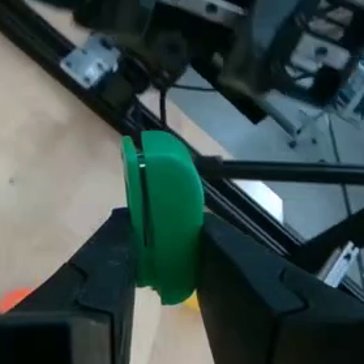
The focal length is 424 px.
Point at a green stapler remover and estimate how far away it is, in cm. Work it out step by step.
Pixel: (161, 218)
Edges: (158, 130), (177, 303)
Span in pixels = √((177 − 158)² + (303 − 130)²) = 174 px
Actual span ≈ 4.0 cm
Depth = focal length × actual span / span in pixels = 424 × 4.0 / 174 = 9.7 cm
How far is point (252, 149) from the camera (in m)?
2.87
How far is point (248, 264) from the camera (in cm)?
7.5
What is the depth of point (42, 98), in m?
0.53
